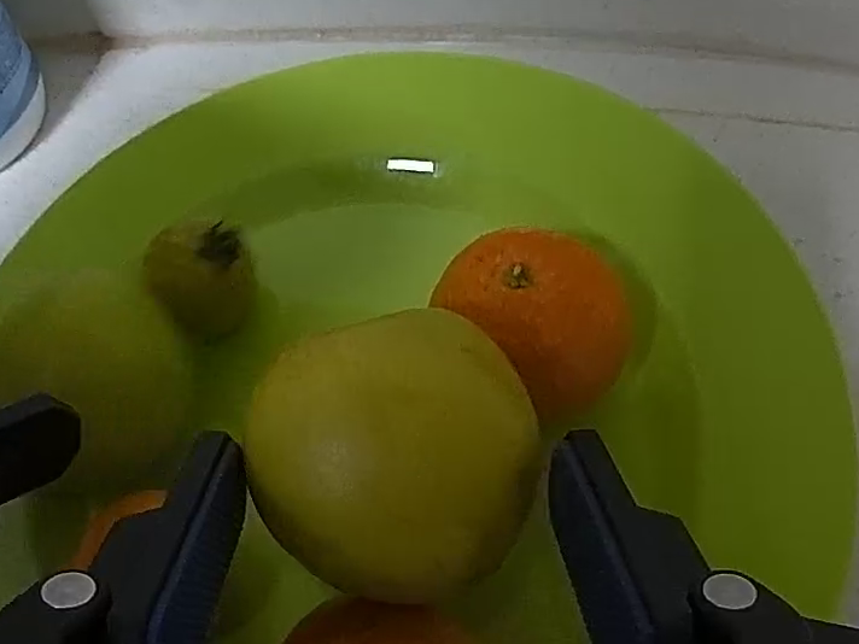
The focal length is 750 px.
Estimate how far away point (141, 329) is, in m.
0.150
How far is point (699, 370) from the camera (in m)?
0.151
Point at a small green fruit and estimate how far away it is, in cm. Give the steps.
Location: (202, 280)
Edge pixels: (176, 224), (230, 333)
Apparent size = √((230 - 176)² + (333 - 224)²) = 122 px
Actual size ≈ 2.9 cm
Depth = focal length × actual size / apparent size = 750 × 2.9 / 122 = 17.8 cm
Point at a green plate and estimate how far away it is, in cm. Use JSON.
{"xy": [356, 171], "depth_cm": 20.3}
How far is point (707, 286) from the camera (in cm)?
15.9
